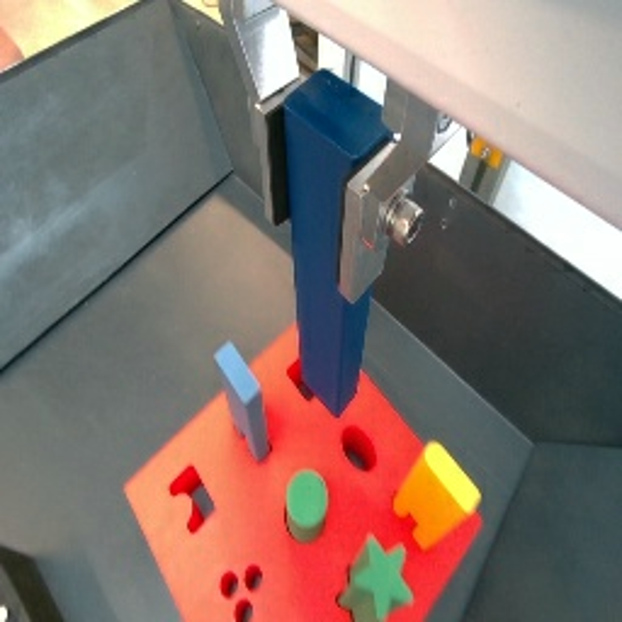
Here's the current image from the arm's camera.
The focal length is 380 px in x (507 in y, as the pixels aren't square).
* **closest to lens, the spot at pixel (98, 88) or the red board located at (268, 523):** red board located at (268, 523)
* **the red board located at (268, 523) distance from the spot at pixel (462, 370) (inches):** 10.2
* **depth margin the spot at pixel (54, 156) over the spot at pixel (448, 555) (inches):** 5.7
